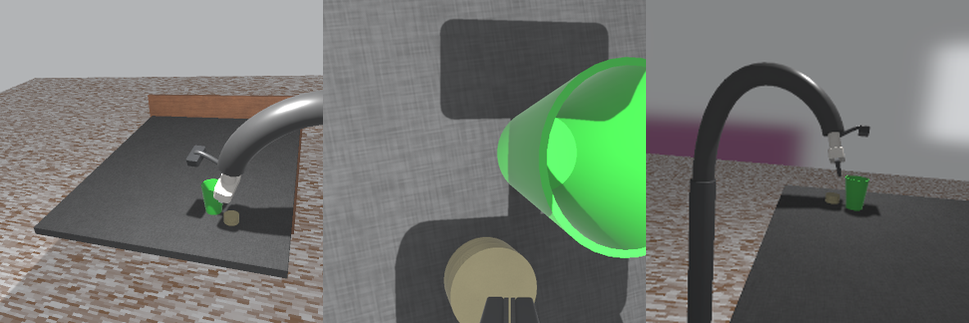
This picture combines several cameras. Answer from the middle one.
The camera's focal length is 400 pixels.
Q: My fingers vs the cup: how far apart, left to right, in centimeters?
A: right by 5.5
Q: left or right for the cylinder
A: left
Q: How far away along the pointing direction is the cylinder from the gripper fingertips, in centimeters?
A: 5.6
Q: Would a 20 centimeters advance of the TCP along its approach vector fall short of the cup? Reply YES or NO.
A: NO
